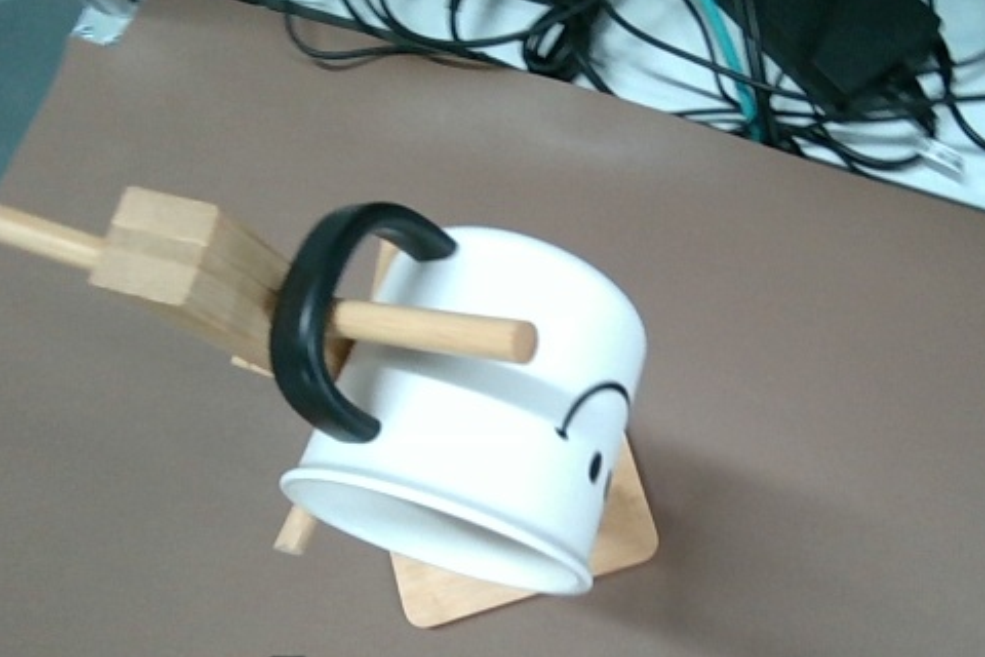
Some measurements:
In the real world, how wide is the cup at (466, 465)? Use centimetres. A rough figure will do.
10
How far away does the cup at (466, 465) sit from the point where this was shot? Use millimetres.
197
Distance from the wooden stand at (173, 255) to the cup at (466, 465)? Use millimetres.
82
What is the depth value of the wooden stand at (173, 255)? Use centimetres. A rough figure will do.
18
